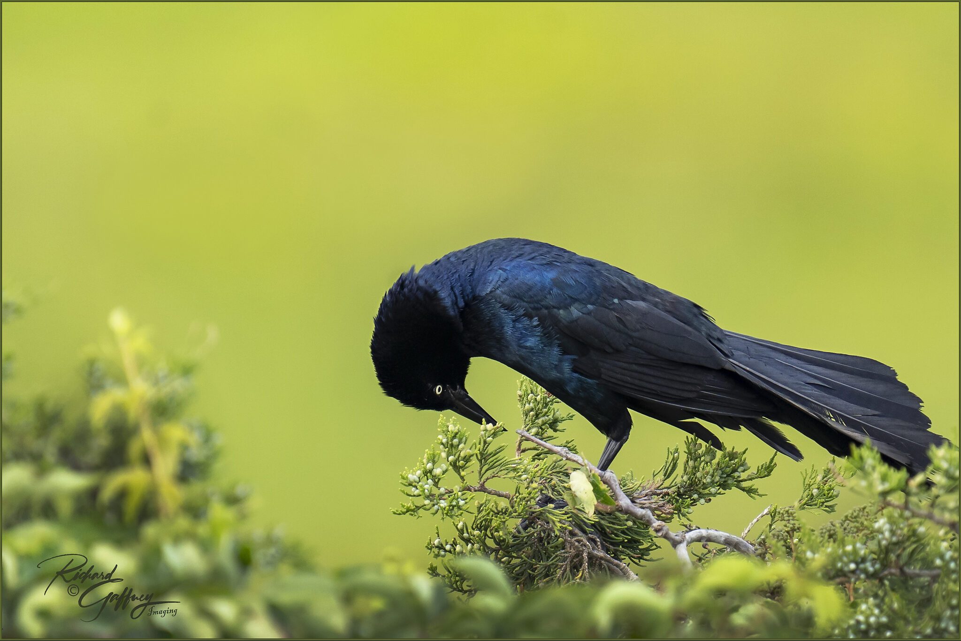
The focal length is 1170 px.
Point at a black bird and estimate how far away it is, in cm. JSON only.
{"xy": [628, 354], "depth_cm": 77.1}
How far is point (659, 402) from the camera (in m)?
0.760
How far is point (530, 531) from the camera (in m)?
0.623
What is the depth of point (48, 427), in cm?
52.7
